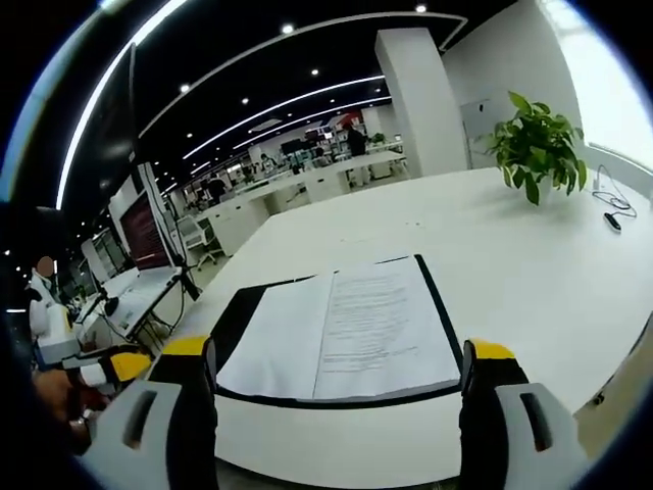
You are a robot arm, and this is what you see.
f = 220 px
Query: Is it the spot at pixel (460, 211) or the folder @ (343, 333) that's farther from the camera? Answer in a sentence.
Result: The farther one is the spot at pixel (460, 211).
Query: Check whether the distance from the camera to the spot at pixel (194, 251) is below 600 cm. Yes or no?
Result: yes
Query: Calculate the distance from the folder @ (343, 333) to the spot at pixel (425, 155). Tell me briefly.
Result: 277.6 cm
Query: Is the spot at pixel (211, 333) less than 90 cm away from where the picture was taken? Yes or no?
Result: yes
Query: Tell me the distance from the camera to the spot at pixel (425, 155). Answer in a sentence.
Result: The spot at pixel (425, 155) sits about 244.0 cm away.
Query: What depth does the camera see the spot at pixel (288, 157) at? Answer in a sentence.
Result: I'd say 538.5 cm.
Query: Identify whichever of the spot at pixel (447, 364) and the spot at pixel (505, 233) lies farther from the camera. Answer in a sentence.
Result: The spot at pixel (505, 233) is the farther one.
